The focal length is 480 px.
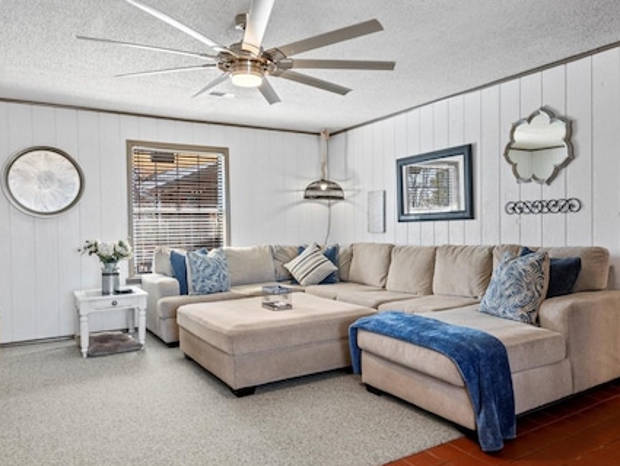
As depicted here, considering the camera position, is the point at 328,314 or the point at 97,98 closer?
the point at 328,314

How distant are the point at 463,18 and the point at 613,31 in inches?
45.5

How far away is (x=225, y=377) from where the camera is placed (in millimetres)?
3476

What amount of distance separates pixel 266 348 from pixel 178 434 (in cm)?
85

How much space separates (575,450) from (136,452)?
7.66ft

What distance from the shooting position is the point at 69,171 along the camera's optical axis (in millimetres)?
5210

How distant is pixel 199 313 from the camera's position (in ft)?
13.1

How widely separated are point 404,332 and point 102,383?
2400 mm

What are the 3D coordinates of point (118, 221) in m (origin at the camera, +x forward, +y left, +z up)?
(5.51, 2.17, 0.14)

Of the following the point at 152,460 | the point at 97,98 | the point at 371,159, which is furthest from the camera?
the point at 371,159

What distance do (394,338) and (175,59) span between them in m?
2.67

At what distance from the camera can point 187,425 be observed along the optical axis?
2.96 meters

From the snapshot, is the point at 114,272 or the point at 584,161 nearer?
the point at 584,161

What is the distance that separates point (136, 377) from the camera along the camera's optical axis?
393 centimetres

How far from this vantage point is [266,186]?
6520mm

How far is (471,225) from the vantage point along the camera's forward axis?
481cm

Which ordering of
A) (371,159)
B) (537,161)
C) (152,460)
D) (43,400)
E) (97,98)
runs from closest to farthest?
(152,460)
(43,400)
(537,161)
(97,98)
(371,159)

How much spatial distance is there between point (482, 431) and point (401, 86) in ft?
10.6

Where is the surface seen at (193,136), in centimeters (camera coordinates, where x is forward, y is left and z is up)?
(599, 145, 120)

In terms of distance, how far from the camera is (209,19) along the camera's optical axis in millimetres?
2984

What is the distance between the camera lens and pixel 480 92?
4627mm

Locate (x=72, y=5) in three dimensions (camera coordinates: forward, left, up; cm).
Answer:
(281, 139, 133)
